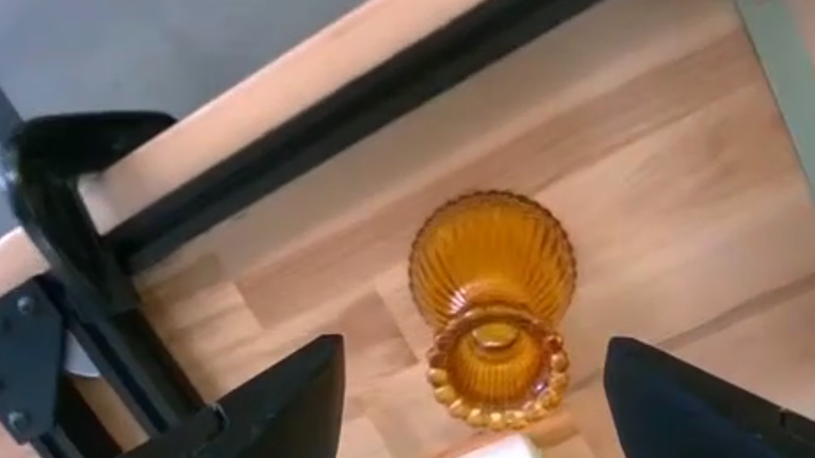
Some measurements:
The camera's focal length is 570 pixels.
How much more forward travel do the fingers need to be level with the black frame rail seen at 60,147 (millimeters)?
131
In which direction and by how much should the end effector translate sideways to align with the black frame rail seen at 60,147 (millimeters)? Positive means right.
-156
